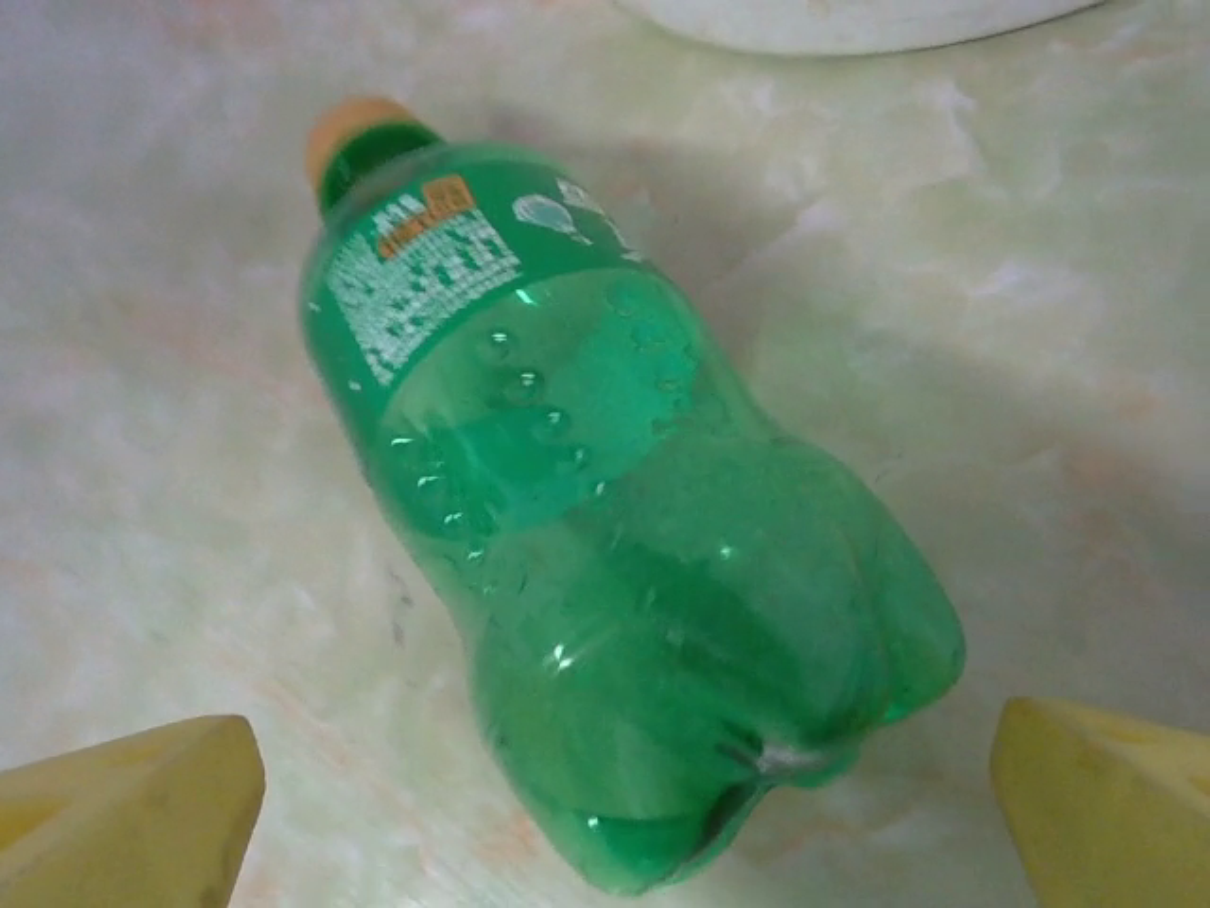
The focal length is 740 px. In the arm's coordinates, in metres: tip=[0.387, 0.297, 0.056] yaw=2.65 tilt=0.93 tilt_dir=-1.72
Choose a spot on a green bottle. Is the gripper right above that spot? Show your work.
Green bottle: at (607, 551)
Spot straight below the gripper: (624, 743)
Offset right in the image ~ 0.005 m, after correcting for the viewing angle (in raw pixels, the point is left of the landing spot)
Offset up in the image ~ 0.020 m
Image right, in the arm's axes = (cos(yaw), sin(yaw)) = (cos(2.65), sin(2.65)) = (-0.882, 0.472)
Image up, in the arm's axes = (-sin(yaw), cos(yaw)) = (-0.472, -0.882)
Move = offset right * image right + offset up * image up = 0.005 * (-0.882, 0.472) + 0.020 * (-0.472, -0.882) = (-0.014, -0.015) m
New position = tip + move = (0.387, 0.297) + (-0.014, -0.015) = (0.373, 0.282) m
Length of the move = sqrt((-0.014)**2 + (-0.015)**2) = 0.021 m
Lined up (within 0.02 m)? 0.021 >= 0.02, so no
